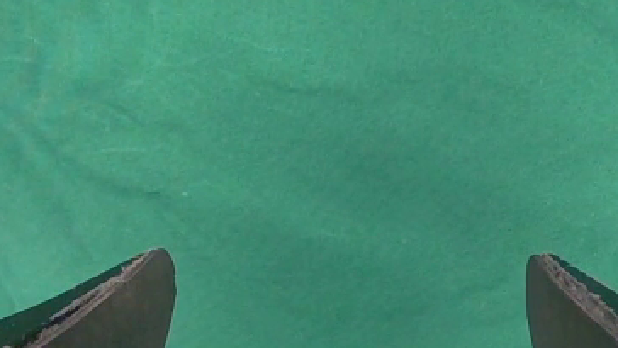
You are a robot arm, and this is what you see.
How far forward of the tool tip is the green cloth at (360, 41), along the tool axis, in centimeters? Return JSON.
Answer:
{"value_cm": 13.6}
